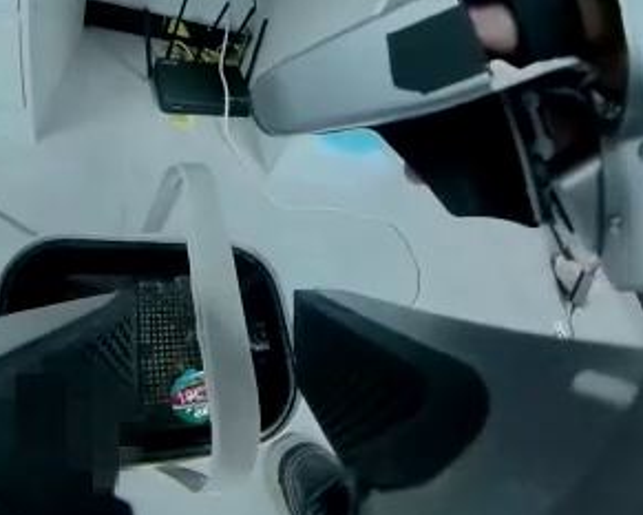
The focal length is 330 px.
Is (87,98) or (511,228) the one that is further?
(511,228)

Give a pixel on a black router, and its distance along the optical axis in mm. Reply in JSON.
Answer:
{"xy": [202, 85], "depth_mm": 716}

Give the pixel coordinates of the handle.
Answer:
[211,328]

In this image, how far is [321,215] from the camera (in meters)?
0.780

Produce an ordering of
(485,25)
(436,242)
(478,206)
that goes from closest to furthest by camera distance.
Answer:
(485,25) < (478,206) < (436,242)

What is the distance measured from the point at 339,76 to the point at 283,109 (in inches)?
0.92

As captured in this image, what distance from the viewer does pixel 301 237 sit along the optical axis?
0.723m

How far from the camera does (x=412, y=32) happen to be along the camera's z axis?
80mm

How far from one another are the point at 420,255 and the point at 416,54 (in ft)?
2.823

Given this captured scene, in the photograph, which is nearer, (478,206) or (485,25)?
(485,25)

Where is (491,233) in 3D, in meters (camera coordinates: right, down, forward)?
(0.588, -0.057, 1.183)

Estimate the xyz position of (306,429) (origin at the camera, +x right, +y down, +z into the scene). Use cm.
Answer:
(-1.5, 29.2, 58.7)

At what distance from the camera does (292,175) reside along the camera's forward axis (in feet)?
2.565

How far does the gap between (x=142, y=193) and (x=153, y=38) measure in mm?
581

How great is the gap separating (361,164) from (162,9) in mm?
739

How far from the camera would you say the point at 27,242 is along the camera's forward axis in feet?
1.320

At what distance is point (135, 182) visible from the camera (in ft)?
1.818

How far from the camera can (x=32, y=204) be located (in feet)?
1.380

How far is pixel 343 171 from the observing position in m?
0.892
